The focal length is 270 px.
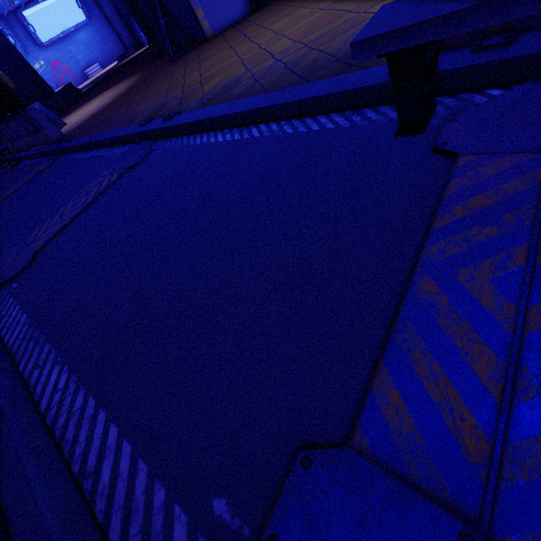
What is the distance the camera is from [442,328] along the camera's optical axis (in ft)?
3.50

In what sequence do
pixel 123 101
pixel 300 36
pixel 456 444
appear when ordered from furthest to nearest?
pixel 123 101
pixel 300 36
pixel 456 444

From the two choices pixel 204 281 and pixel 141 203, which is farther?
pixel 141 203

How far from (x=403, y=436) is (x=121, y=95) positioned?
12.4 metres

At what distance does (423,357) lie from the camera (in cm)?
103

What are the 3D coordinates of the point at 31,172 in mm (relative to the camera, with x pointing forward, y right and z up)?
(7414, -6545, 2676)

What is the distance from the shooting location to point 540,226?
116 centimetres

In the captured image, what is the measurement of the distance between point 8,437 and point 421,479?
2.01 metres

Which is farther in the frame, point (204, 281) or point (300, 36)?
point (300, 36)

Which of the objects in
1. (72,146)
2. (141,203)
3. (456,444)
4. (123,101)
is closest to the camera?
(456,444)

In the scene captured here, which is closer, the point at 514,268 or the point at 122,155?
the point at 514,268

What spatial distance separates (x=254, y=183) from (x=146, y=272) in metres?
1.17

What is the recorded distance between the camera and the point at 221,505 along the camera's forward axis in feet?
3.35

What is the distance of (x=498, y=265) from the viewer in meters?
1.13

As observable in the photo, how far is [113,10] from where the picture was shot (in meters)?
25.2

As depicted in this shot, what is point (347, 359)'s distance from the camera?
3.82 feet

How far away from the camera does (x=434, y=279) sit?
3.93ft

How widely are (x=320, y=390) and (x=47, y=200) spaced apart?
5985 millimetres

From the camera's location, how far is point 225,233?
2.09 metres

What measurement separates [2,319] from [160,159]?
260cm

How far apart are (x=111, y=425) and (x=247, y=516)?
89cm

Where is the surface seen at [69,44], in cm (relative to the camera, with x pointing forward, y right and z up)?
(3262, -2421, 2727)

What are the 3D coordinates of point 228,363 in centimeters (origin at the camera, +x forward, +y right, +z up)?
(138, -21, -48)
